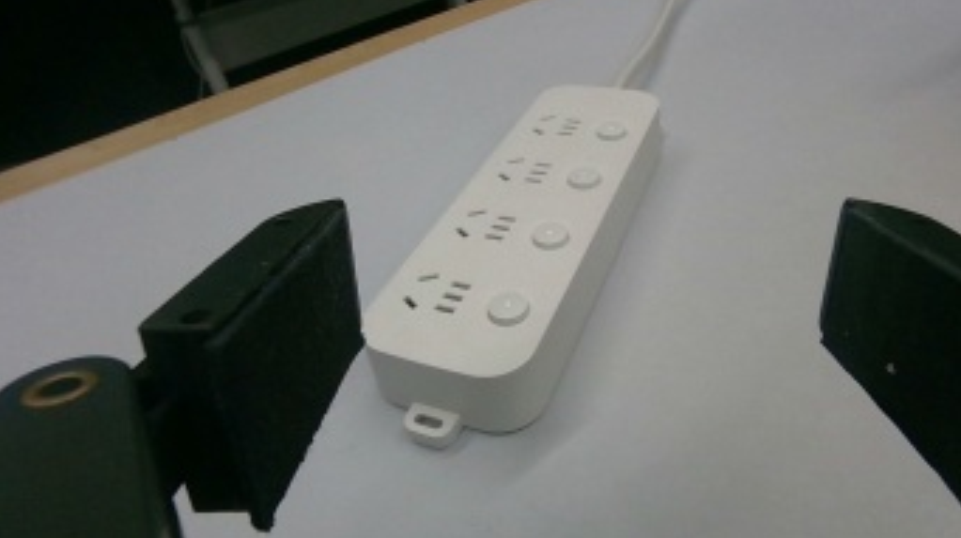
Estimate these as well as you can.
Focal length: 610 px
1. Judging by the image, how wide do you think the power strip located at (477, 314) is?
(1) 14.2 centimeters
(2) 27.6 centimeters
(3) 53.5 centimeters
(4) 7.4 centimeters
(4)
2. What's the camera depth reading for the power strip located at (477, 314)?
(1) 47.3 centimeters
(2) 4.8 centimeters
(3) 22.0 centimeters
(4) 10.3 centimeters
(3)
